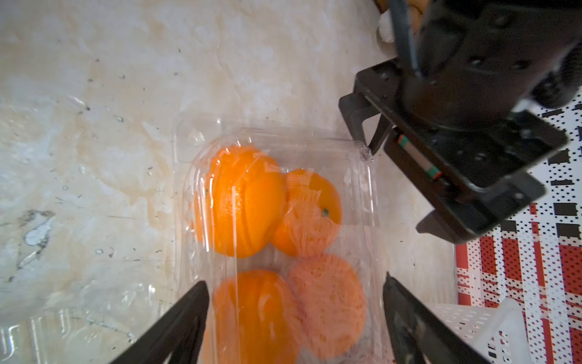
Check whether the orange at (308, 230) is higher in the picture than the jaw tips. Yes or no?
yes
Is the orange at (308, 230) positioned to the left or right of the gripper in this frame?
right
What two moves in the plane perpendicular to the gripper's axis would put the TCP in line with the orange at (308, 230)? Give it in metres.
right by 0.012 m and down by 0.023 m
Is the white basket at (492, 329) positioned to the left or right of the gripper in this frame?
right
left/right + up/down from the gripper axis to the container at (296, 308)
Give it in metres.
right by 0.002 m and down by 0.063 m
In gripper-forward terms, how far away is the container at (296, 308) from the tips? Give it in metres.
0.035 m
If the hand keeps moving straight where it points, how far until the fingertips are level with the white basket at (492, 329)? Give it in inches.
2.7 in
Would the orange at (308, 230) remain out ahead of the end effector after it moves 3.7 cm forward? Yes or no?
yes
